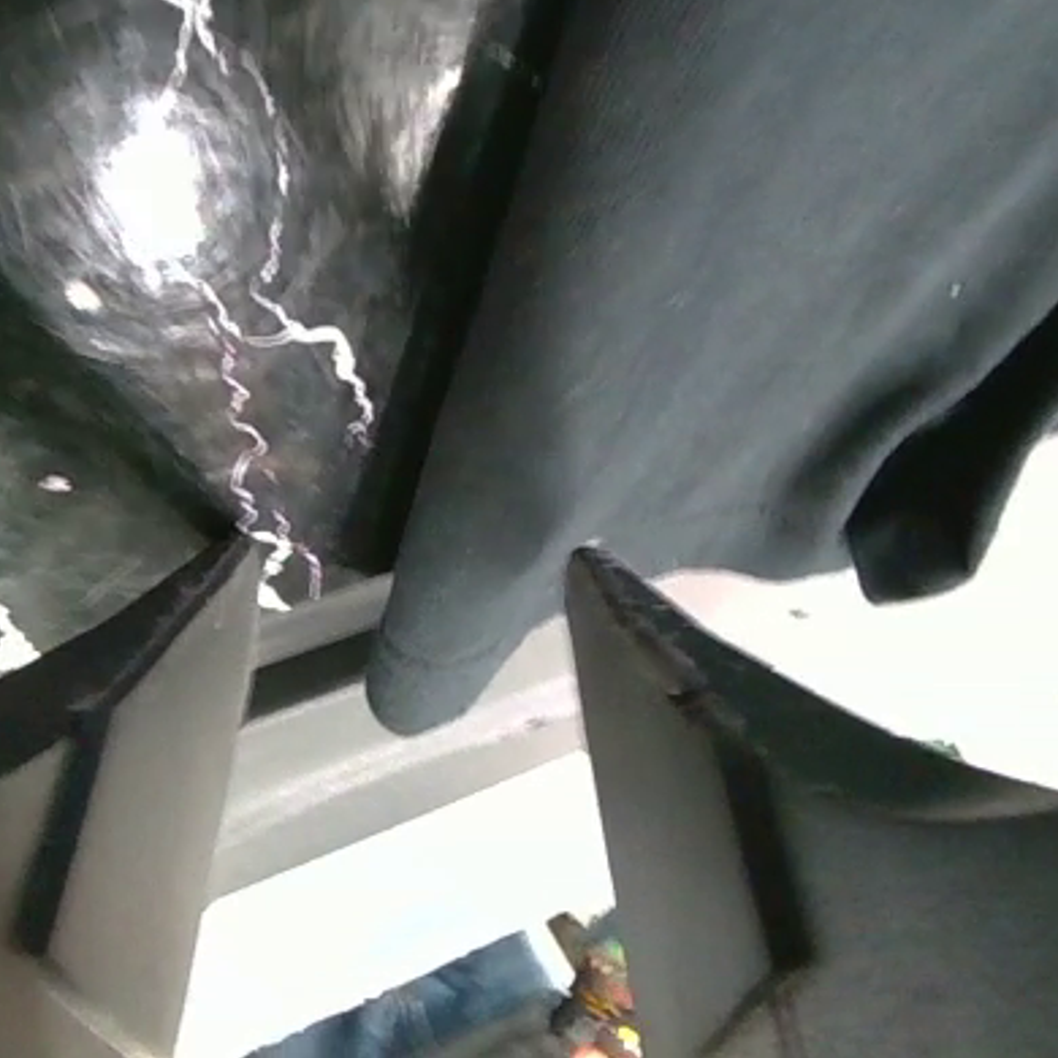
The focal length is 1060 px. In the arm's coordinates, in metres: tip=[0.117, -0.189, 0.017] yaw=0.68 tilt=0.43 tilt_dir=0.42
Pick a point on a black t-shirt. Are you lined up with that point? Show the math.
Black t-shirt: pixel (847, 169)
Where the gripper would land: (375, 500)
Error right in the image ≈ 0.062 m
Error up in the image ≈ 0.046 m
Image right, in the arm's axes = (cos(yaw), sin(yaw)) = (cos(0.68), sin(0.68)) = (0.778, 0.629)
Image up, in the arm's axes = (-sin(yaw), cos(yaw)) = (-0.629, 0.778)
Move = error right × image right + error up × image up = 0.062 × (0.778, 0.629) + 0.046 × (-0.629, 0.778) = (0.019, 0.075) m
New position = tip + move = (0.117, -0.189) + (0.019, 0.075) = (0.136, -0.114) m
Length of the move = √(0.019² + 0.075²) = 0.077 m
Lined up (within 0.02 m)? 0.077 ≥ 0.02, so no
